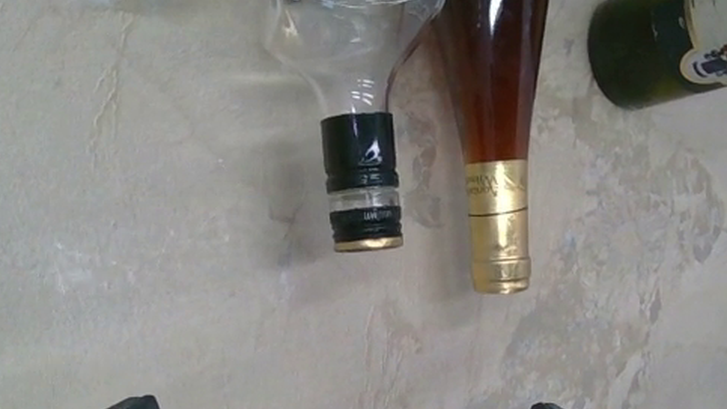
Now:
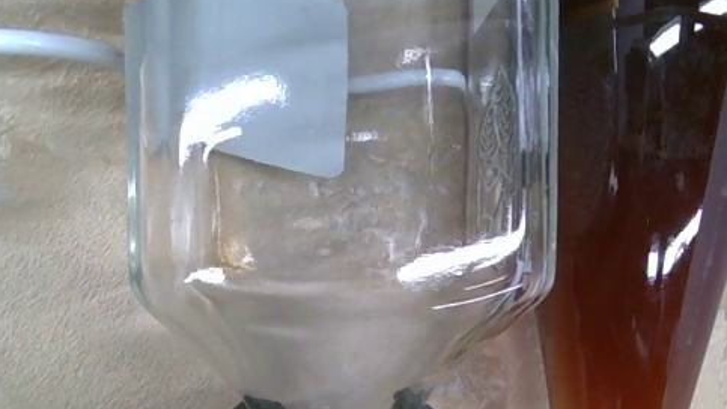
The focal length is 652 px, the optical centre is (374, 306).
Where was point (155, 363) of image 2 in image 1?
[243, 97]
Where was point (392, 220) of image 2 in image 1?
out of view
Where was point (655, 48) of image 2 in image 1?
out of view
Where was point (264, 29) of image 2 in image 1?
out of view
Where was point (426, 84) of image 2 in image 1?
out of view
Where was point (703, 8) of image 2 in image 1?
out of view
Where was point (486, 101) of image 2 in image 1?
out of view
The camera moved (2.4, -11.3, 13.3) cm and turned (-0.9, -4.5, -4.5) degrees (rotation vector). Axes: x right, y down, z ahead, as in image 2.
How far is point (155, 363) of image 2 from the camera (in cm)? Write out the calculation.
Match in image 1: (243, 97)
Lens distortion: small
With the camera's turn undone = (243, 97) rotated by (0.9, 4.5, 4.5) degrees = (312, 81)
Disparity in y = 81 − 363 = -282 px
Pixels from centre = 81 − 306 = -225 px
Depth = (focal length × move down − pixels from centre × move ahead) ÷ disparity = (652 × (-11.3) − (-225) × 13.3) ÷ (-282) = (-7367.6 − (-2992.5)) ÷ (-282) = -4375.1 ÷ (-282) = 15.5 cm
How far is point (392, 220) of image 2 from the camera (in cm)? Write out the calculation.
Match in image 1: out of view, so can't triangulate
Estimated depth ≈ 10.3 cm
